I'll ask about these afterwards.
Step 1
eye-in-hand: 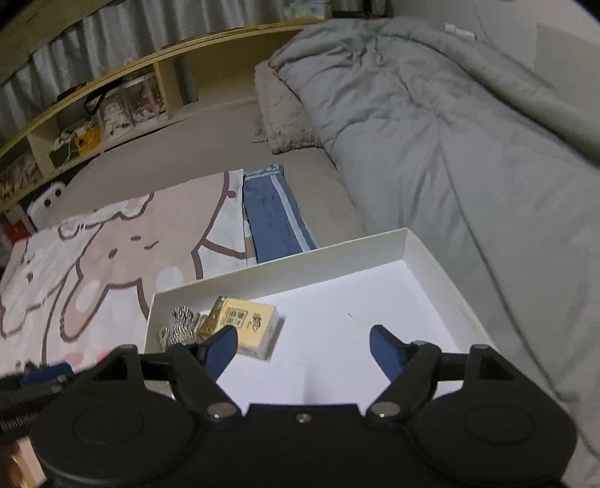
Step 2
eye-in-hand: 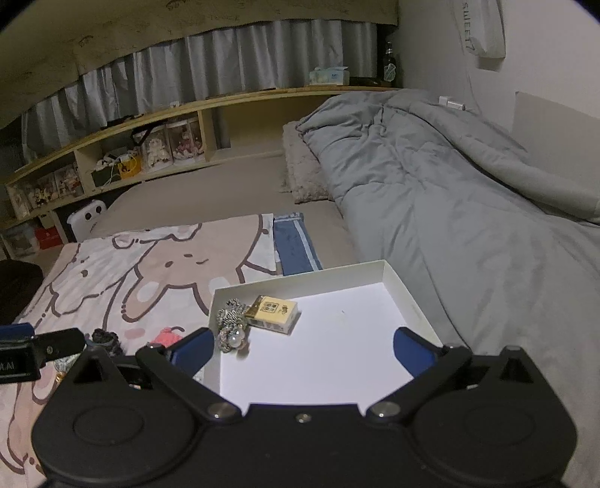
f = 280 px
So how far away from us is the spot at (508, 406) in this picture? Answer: roughly 0.047 m
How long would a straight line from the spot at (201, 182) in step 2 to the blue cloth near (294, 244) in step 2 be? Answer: roughly 0.601 m
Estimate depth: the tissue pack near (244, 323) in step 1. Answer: roughly 0.274 m
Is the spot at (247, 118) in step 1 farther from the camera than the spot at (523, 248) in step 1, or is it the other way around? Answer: the spot at (247, 118) in step 1
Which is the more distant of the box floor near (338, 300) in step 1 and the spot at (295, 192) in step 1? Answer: the spot at (295, 192) in step 1
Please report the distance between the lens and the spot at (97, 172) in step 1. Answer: roughly 0.713 m
